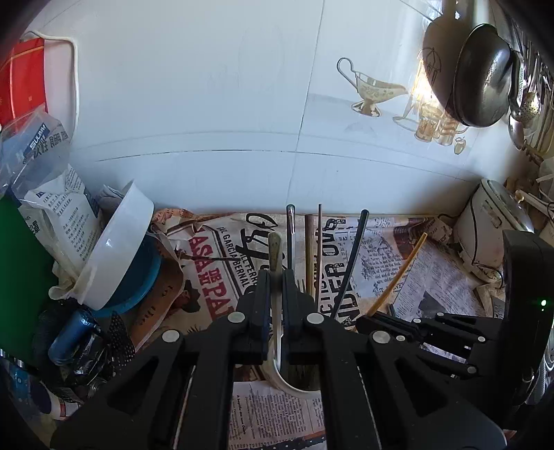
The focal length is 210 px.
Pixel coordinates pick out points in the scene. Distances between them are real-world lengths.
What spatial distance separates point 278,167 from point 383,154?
188 mm

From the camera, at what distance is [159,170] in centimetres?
29.0

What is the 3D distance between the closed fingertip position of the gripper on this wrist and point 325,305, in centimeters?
23.0

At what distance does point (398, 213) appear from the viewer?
45.0cm

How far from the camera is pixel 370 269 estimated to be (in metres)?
0.382

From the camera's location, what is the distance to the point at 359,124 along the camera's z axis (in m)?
0.287

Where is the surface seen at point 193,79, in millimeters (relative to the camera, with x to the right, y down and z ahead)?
(-106, -180, 207)

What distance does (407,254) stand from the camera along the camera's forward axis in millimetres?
422

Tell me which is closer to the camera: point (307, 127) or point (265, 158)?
point (307, 127)

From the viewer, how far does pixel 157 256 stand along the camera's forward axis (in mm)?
276

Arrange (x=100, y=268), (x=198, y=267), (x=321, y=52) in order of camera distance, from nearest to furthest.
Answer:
(x=100, y=268) < (x=321, y=52) < (x=198, y=267)

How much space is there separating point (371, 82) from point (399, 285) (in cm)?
36.5

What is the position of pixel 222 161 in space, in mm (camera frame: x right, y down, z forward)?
(-82, -92, 302)

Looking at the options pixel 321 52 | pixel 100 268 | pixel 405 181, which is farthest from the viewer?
pixel 405 181

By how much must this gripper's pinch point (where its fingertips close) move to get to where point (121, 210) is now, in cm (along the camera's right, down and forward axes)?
(-16.4, -4.8, 5.0)

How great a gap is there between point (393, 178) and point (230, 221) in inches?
12.67

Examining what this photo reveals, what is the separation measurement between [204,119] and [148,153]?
0.103 m

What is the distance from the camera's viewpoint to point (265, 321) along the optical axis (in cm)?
7.6

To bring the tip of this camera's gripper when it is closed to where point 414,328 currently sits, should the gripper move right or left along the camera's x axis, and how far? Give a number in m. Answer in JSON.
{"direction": "right", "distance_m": 0.105}

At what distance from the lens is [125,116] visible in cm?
21.5

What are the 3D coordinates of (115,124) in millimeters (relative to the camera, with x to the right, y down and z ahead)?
(-236, -144, 216)

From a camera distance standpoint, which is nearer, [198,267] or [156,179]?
[156,179]

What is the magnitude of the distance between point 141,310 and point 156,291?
3.9 centimetres

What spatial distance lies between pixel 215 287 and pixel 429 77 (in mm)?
502

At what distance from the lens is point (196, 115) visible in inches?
9.61

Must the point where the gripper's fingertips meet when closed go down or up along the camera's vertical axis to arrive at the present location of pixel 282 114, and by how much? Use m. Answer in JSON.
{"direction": "up", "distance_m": 0.183}

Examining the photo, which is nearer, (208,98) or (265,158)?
(208,98)
